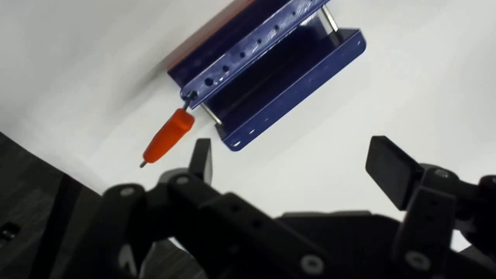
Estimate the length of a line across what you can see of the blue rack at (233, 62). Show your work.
True size ≈ 16.4 cm
Edge pixels: (206, 107), (319, 17)
Apparent size = sqrt((319 - 206)^2 + (107 - 17)^2) = 144 px
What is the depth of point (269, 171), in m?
0.418
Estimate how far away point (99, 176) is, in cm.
34.0
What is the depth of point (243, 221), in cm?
8.2
